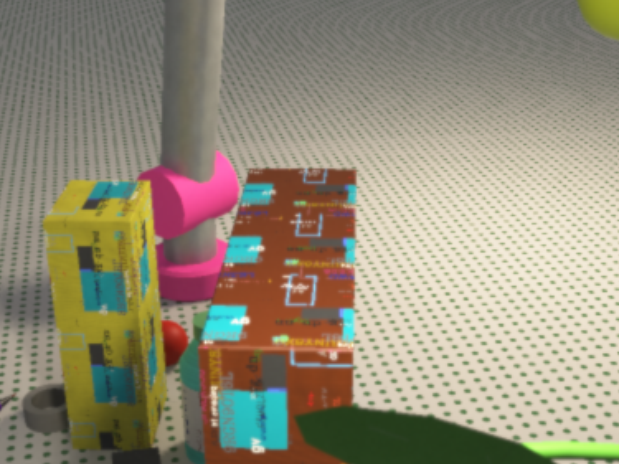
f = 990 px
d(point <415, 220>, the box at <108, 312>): 55.5 centimeters
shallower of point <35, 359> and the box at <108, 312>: the box at <108, 312>
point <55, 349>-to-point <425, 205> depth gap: 31.4 centimeters
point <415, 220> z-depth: 122.3 centimeters
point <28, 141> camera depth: 150.2 centimeters
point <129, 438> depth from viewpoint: 80.0 centimeters
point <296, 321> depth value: 37.4 centimeters
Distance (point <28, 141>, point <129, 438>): 81.7 centimeters
